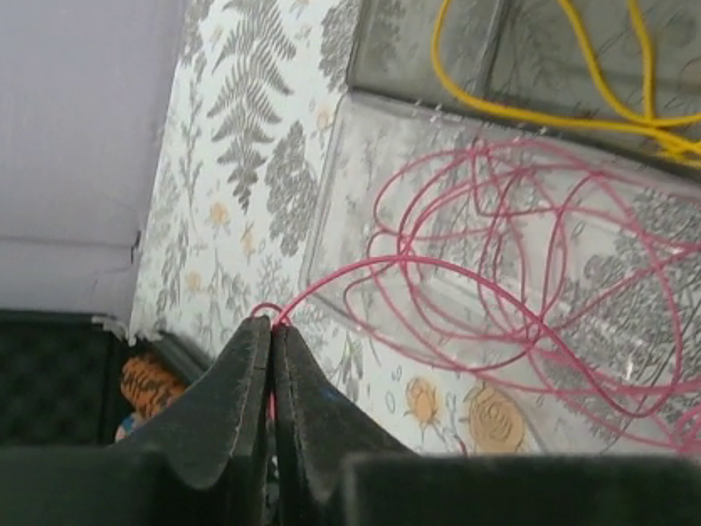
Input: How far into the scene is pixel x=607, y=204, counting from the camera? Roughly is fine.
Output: 0.24 m.
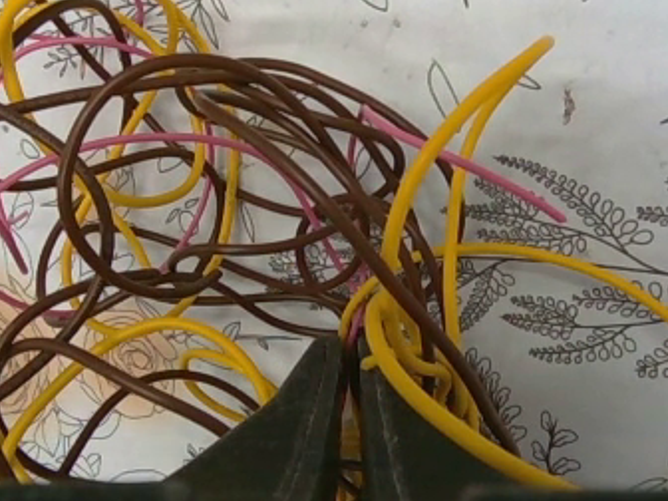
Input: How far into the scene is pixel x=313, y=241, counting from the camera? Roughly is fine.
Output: 0.15 m.
